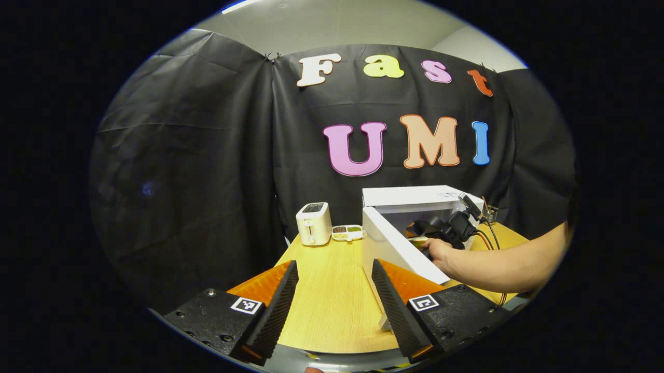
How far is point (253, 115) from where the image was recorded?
690mm

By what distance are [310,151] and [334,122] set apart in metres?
0.222

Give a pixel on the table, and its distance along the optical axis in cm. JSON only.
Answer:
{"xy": [332, 305], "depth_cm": 34.0}

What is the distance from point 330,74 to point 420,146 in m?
0.683

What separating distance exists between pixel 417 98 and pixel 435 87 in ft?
0.540

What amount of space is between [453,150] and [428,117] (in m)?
0.243

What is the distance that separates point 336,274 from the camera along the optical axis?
1.603 ft

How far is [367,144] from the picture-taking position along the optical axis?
0.802 metres

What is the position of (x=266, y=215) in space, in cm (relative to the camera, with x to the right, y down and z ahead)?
(-33.7, 14.7, 80.4)

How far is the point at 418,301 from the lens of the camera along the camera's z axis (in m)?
0.064

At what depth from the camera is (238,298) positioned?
6.6 cm

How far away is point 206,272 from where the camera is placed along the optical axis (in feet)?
1.286

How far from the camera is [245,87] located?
59.6 cm

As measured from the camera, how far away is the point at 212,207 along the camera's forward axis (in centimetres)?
47.8

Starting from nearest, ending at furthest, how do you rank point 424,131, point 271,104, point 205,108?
point 205,108 < point 424,131 < point 271,104

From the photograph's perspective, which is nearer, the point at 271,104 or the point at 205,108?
the point at 205,108

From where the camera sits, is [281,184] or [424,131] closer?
[424,131]

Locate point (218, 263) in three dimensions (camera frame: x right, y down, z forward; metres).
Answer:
(-0.424, 0.310, 0.452)
